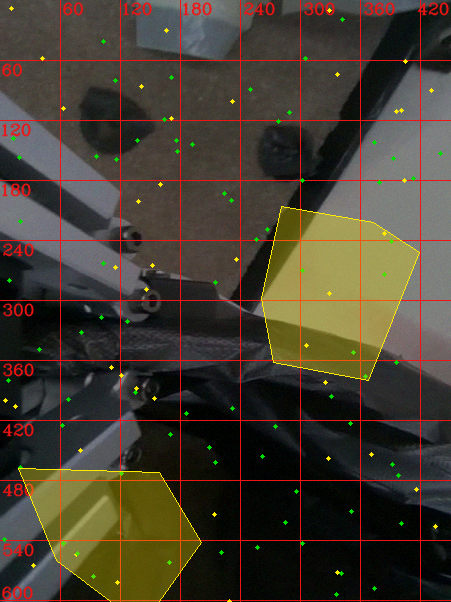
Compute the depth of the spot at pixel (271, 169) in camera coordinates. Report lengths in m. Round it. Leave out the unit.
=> 0.42
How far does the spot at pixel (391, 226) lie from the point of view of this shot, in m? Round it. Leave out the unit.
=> 0.37
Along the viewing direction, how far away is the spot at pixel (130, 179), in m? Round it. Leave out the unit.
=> 0.39
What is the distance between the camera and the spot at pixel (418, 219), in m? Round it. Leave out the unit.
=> 0.35
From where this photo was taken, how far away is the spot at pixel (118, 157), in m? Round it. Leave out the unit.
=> 0.37
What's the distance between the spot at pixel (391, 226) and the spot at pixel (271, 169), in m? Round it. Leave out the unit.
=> 0.15
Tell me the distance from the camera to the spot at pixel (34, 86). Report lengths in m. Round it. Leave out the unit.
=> 0.31
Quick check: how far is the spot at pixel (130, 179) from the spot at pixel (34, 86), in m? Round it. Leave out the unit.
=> 0.12
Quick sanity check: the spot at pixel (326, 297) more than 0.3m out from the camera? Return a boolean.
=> true
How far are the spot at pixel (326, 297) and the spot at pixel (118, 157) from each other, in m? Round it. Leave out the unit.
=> 0.27
